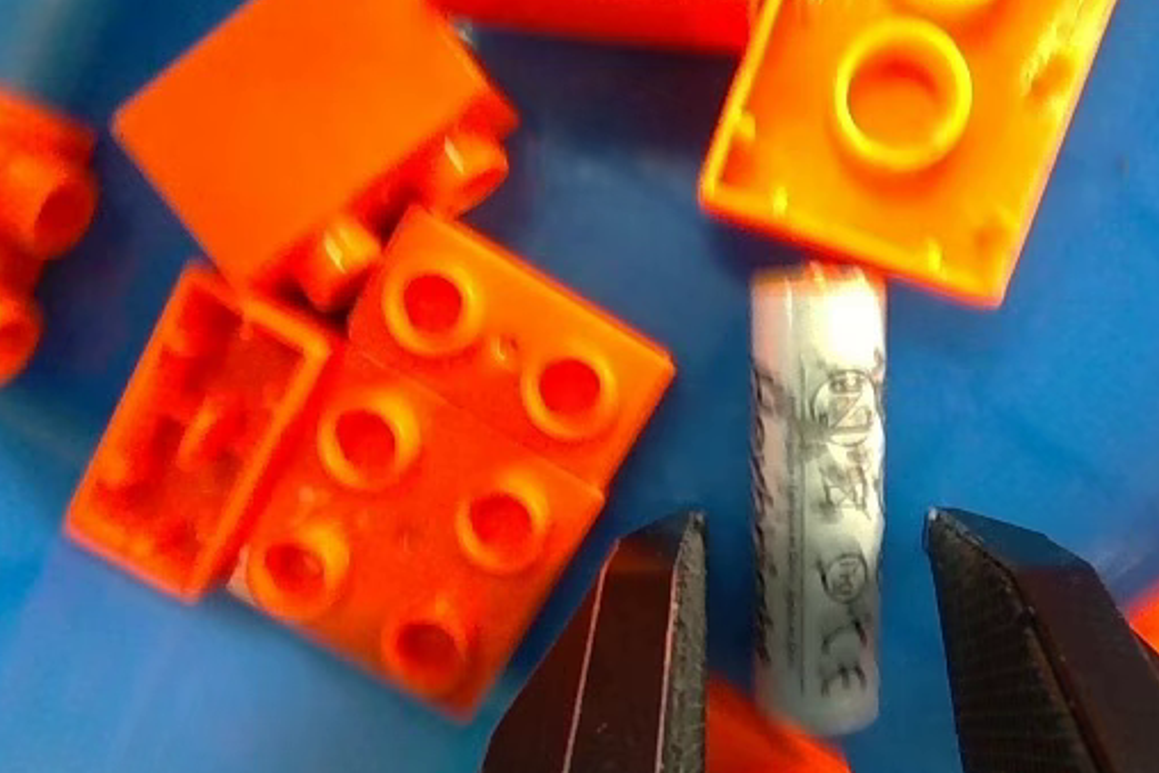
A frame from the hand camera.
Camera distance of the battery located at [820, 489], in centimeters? 9 cm from the camera.
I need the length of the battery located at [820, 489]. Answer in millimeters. It measures roughly 50 mm.
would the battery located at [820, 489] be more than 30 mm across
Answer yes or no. no
